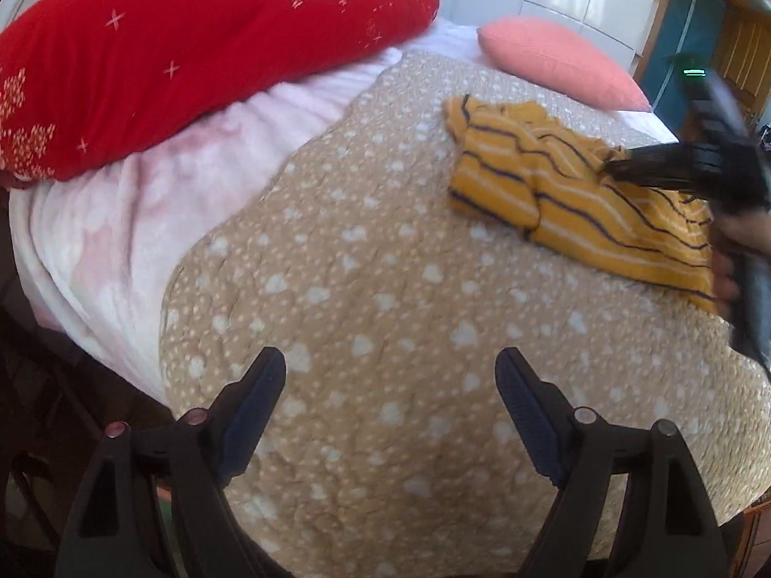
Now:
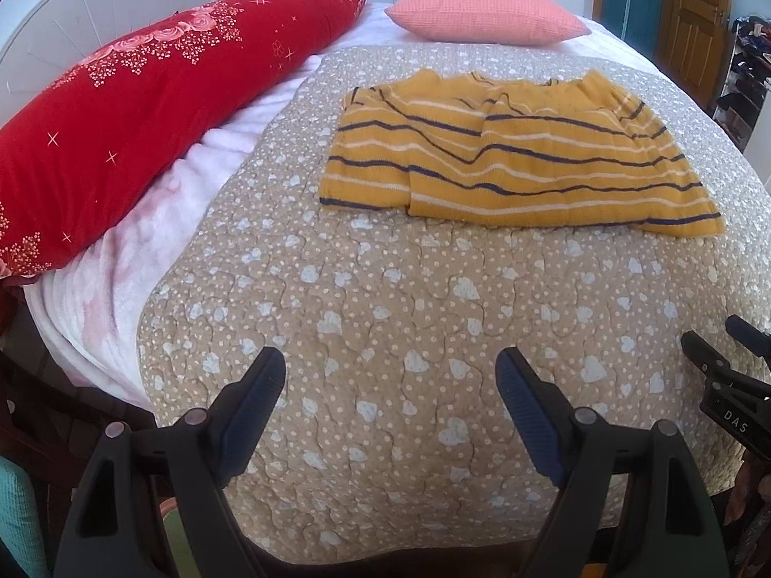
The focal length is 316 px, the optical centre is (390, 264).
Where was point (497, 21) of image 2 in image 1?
[574, 75]
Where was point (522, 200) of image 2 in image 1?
[621, 249]
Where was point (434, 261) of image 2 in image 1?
[552, 290]
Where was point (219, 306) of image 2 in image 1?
[314, 285]
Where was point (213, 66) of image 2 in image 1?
[310, 18]
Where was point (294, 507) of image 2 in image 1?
[359, 538]
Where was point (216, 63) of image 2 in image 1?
[314, 16]
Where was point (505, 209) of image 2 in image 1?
[613, 254]
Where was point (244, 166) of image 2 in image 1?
[332, 132]
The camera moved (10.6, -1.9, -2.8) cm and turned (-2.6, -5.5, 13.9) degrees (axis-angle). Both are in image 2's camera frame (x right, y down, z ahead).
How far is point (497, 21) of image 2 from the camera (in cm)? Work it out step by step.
Same point in image 1: (574, 75)
Lens distortion: too large to triangulate
Depth by eye: about 45.9 cm
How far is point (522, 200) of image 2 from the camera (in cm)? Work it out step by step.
Same point in image 1: (621, 249)
Lens distortion: too large to triangulate
Depth by eye: about 22.6 cm
